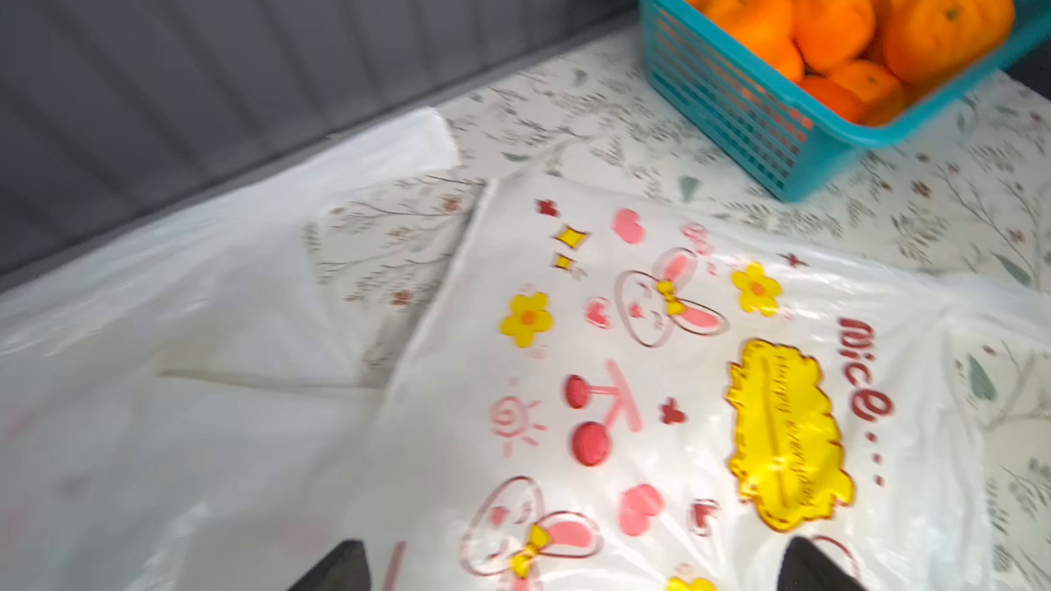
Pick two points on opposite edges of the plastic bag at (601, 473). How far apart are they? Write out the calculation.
Actual size ≈ 37.4 cm
Edge pixels: (379, 421), (990, 566)
Apparent size = sqrt((990 - 379)^2 + (566 - 421)^2) = 628 px
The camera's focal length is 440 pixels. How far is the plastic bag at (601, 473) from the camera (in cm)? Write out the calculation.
Depth = focal length * actual size / apparent size = 440 * 37.4 / 628 = 26.2 cm
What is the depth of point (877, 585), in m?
0.235
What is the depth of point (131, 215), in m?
0.389
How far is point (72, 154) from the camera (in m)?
0.336
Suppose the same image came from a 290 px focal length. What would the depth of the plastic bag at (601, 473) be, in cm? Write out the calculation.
Depth = focal length * actual size / apparent size = 290 * 37.4 / 628 = 17.3 cm
